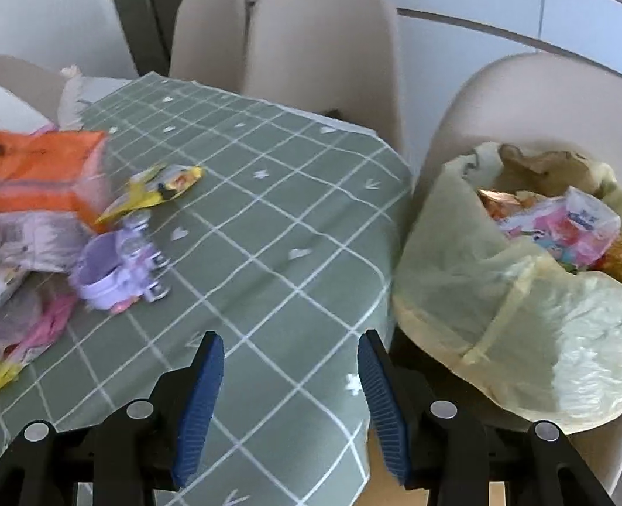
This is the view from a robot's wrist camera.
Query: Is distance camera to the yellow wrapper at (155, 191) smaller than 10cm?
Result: no
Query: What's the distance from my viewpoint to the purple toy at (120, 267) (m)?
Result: It's about 0.223m away.
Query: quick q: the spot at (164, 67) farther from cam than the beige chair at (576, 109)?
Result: yes
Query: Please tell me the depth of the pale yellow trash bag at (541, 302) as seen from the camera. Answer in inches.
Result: I'd say 6.5in.
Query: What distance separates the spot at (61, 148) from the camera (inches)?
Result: About 10.3in.
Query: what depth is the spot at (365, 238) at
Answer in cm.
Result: It's about 27.6cm away.
